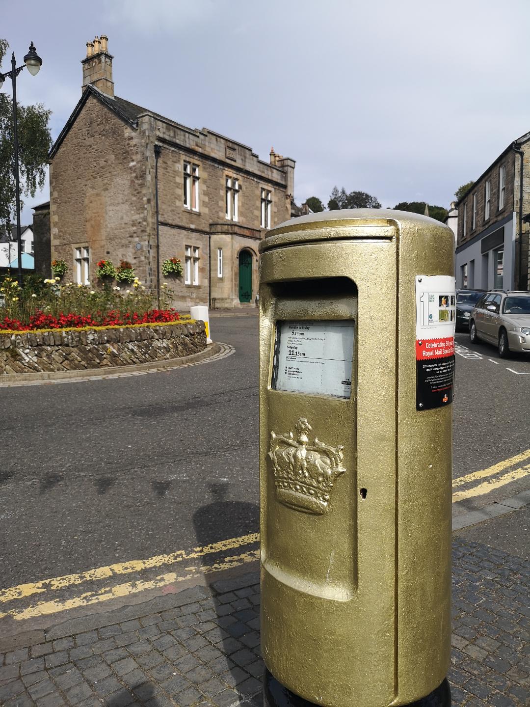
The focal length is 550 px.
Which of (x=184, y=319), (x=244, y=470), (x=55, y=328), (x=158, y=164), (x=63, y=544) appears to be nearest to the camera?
(x=63, y=544)

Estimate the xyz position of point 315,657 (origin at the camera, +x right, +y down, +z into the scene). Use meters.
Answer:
(0.16, 0.99, 1.81)

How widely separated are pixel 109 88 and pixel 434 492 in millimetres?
32546

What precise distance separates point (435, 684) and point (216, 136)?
105 ft

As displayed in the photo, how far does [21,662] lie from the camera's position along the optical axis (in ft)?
8.37

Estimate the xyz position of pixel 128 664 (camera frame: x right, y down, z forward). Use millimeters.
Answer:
(-616, 1403, 2504)

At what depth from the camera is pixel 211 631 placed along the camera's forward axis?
2754mm

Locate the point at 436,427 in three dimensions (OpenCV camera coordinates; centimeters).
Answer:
(57, 24, 184)

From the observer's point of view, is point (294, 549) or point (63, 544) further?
point (63, 544)

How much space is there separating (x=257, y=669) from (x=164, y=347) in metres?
10.1

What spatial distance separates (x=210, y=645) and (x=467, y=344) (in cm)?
1499

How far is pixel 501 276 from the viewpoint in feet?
93.1

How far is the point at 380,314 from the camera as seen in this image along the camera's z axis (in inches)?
67.6

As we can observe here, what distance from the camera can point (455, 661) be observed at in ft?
8.26

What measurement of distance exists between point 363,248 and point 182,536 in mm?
2888

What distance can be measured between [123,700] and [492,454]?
4.63 meters

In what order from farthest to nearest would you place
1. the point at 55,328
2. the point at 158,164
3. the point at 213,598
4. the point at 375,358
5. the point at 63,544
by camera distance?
the point at 158,164 → the point at 55,328 → the point at 63,544 → the point at 213,598 → the point at 375,358

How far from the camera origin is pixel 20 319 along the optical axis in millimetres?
11633

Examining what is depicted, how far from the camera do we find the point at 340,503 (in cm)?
179

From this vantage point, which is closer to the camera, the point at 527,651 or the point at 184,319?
the point at 527,651

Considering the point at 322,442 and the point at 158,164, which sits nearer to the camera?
the point at 322,442

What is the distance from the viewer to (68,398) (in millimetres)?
8523

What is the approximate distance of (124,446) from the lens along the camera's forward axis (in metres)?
6.02
